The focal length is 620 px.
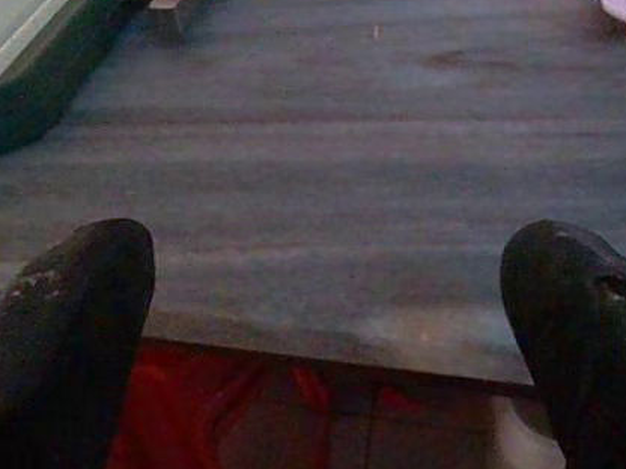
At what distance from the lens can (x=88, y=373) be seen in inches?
2.79

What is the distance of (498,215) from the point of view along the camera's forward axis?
16.4 cm

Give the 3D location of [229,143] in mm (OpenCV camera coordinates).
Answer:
(-26, -29, 192)

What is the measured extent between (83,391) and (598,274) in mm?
64

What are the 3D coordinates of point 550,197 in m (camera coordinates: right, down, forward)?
(0.064, -0.010, 0.167)

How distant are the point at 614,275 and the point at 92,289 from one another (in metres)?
0.07

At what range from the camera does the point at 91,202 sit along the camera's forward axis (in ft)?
0.58

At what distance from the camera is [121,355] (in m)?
0.08

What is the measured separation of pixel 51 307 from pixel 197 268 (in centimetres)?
8.9

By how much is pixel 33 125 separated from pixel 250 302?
105 mm

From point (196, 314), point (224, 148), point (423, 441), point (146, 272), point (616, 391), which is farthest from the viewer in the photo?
point (423, 441)

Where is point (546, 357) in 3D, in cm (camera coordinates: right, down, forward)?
(3.2, 1.7, 8.6)

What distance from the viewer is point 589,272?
3.16 inches

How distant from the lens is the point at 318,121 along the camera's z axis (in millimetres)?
197

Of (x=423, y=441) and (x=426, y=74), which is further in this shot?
(x=423, y=441)

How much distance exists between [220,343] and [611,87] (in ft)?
0.48

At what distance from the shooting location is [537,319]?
8.8 centimetres

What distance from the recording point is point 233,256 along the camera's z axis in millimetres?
160

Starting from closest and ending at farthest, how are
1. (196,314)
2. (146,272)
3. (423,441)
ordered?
(146,272)
(196,314)
(423,441)

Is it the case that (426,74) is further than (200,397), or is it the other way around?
(200,397)

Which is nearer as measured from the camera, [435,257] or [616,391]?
[616,391]

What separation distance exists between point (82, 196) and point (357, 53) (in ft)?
0.36

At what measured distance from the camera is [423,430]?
888mm
